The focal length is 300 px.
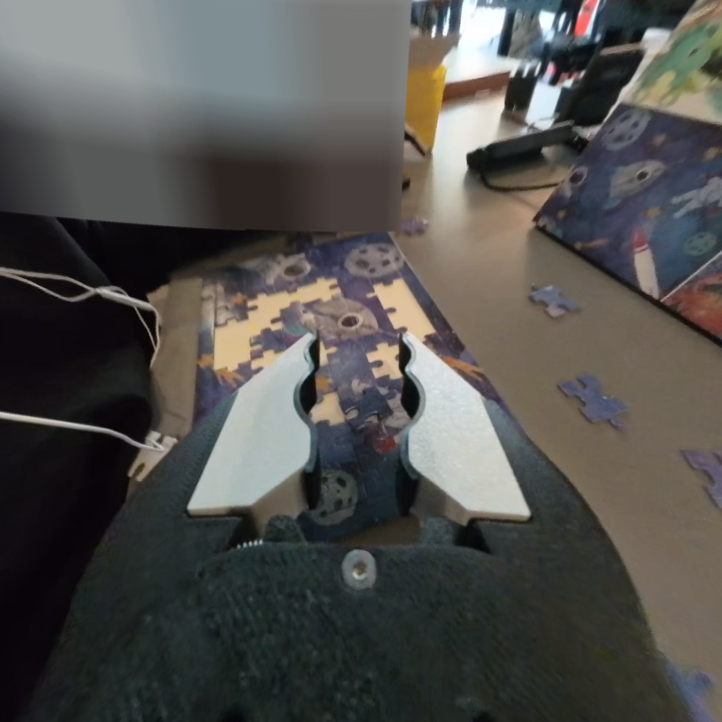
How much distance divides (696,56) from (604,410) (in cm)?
28.1

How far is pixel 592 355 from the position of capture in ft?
0.739

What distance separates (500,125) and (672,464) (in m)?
0.609

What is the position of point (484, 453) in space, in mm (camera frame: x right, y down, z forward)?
(31, 23, 75)

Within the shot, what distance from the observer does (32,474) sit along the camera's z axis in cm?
16.0

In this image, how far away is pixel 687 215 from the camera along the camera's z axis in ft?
0.760

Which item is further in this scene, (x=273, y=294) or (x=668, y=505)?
(x=273, y=294)

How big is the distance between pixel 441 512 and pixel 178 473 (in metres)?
0.060

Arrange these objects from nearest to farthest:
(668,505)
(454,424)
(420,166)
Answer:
(454,424) < (668,505) < (420,166)

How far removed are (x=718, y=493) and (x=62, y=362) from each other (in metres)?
0.402

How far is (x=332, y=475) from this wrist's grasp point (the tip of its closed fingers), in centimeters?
9.5

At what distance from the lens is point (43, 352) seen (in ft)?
0.653

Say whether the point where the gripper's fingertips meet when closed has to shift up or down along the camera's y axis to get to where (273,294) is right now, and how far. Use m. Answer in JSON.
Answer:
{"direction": "up", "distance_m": 0.053}

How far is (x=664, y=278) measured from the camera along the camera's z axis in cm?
24.2

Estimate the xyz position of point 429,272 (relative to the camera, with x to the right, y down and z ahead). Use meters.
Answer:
(0.069, -0.089, 0.305)

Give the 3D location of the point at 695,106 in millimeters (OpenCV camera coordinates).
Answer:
(253, -192, 229)

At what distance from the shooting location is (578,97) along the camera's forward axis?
0.468 m

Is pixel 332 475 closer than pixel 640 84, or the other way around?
pixel 332 475

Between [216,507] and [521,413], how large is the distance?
196mm

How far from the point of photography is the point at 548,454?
0.184 metres

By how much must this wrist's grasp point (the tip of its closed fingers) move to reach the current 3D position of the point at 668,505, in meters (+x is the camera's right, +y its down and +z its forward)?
(0.164, 0.091, 0.009)

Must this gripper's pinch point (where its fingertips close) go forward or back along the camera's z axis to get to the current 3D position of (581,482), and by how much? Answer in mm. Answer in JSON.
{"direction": "forward", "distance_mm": 20}

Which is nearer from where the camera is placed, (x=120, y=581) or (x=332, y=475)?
(x=120, y=581)

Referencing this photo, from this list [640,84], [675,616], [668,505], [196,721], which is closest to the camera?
[196,721]

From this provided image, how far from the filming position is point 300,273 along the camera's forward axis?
1.065ft

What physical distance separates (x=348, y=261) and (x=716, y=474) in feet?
1.039

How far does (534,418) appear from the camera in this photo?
0.199 meters
